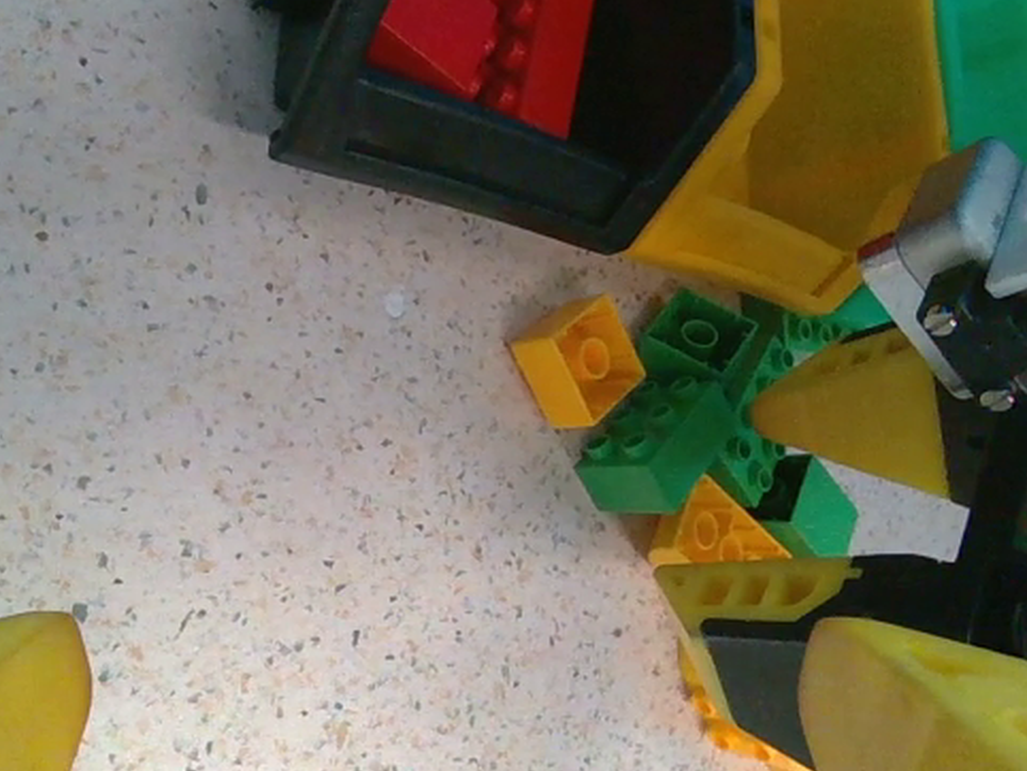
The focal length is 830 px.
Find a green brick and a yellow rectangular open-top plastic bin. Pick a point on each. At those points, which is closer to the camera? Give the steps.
Green brick: at (665, 437), depth: about 26.5 cm
Yellow rectangular open-top plastic bin: at (810, 167), depth: about 33.6 cm
Depths: 26.5 < 33.6
Answer: green brick
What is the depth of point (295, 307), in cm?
22.7
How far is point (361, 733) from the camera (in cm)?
22.2
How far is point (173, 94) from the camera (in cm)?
21.3
